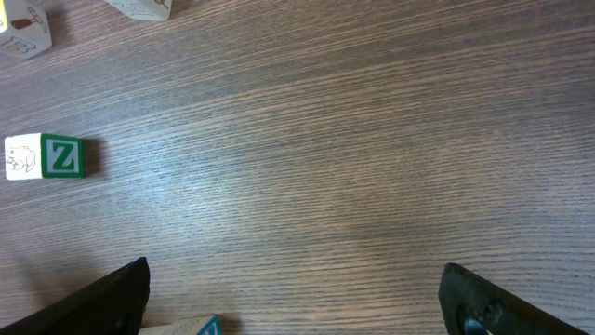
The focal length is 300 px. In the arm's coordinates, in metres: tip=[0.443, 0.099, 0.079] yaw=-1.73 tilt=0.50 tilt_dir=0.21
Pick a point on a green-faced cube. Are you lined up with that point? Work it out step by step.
Green-faced cube: pixel (42, 154)
Spot straight below the gripper: (323, 230)
Offset right in the image ≈ -0.178 m
Offset up in the image ≈ 0.045 m
Image right, in the arm's axes = (cos(yaw), sin(yaw)) = (cos(-1.73), sin(-1.73)) = (-0.159, -0.987)
Image up, in the arm's axes = (-sin(yaw), cos(yaw)) = (0.987, -0.159)
Move = offset right × image right + offset up × image up = -0.178 × (-0.159, -0.987) + 0.045 × (0.987, -0.159) = (0.073, 0.169) m
Target = tip + move = (0.443, 0.099) + (0.073, 0.169) = (0.516, 0.268) m
Length of the move = √(0.073² + 0.169²) = 0.184 m
Lined up (within 0.02 m)? 0.184 ≥ 0.02, so no
